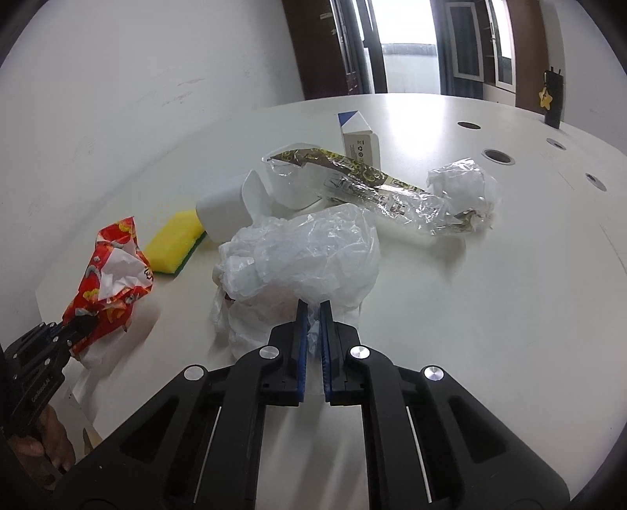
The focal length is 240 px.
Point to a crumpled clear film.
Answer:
(463, 183)

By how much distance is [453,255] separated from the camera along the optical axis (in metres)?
0.179

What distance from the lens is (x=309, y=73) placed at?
183.3 cm

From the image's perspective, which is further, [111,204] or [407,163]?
[111,204]

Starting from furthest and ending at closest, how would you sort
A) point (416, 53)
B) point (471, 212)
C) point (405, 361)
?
point (416, 53) → point (471, 212) → point (405, 361)

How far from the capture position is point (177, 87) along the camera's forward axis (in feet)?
2.538

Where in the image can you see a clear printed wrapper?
[376, 184]

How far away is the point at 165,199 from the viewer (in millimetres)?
403

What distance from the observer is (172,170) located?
559 mm

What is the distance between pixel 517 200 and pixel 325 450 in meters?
0.317

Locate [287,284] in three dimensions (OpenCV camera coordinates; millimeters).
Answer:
(-12, 16, 110)

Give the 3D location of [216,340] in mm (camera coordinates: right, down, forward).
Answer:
(-74, 69, 165)

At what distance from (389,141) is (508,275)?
31.7 cm

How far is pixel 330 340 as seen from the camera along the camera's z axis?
0.277 ft

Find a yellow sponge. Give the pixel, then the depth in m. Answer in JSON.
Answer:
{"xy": [174, 244], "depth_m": 0.229}

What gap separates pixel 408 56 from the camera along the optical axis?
7.026 feet

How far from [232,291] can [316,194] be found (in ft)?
0.536

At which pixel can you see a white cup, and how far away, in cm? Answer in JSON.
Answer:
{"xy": [225, 214], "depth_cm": 21.1}

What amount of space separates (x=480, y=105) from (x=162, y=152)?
1.249 m

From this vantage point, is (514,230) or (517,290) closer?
(517,290)

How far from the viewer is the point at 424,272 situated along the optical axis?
17.5 centimetres

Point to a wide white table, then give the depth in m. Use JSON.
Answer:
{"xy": [451, 313], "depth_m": 0.144}

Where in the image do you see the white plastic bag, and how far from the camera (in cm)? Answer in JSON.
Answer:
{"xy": [309, 251], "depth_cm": 11.5}
